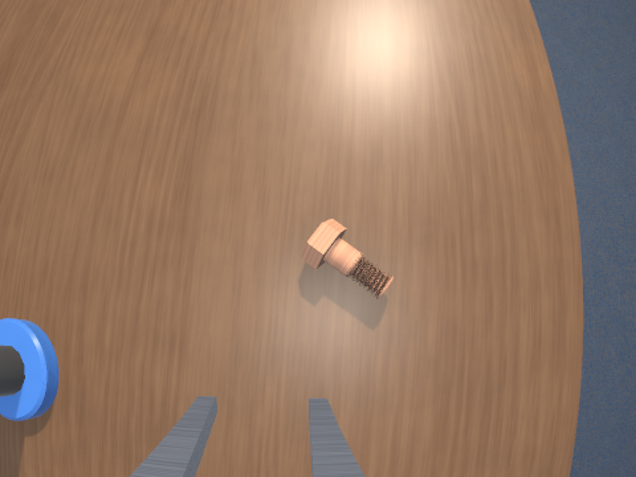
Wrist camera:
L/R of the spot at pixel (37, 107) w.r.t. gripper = left
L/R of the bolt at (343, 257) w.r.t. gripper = right
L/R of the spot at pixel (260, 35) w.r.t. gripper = left
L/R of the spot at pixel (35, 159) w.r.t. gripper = left
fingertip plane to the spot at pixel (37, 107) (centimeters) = 26.6
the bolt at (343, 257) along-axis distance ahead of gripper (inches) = 6.4
